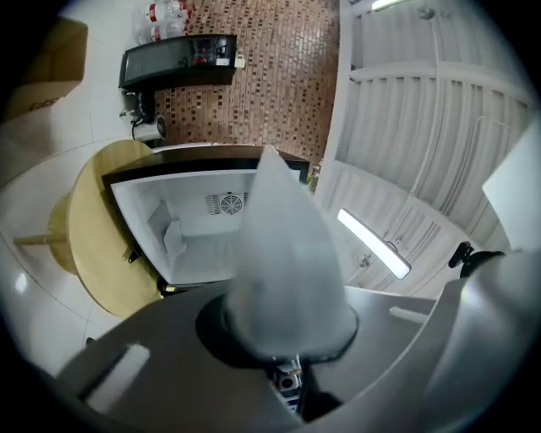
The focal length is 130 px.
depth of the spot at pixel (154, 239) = 26 cm
